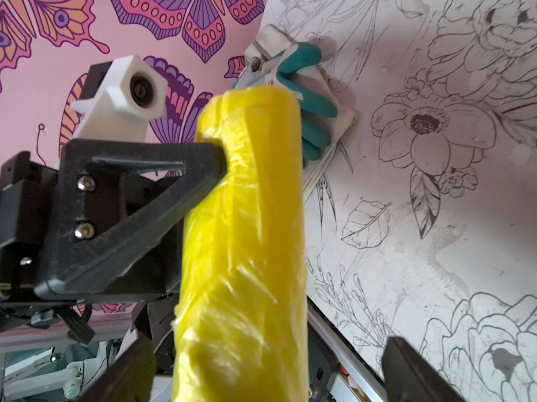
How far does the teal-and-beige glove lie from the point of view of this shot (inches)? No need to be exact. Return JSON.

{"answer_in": 13}

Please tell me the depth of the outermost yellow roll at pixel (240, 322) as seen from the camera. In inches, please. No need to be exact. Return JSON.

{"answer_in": 4}

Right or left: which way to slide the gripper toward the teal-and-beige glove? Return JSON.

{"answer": "right"}

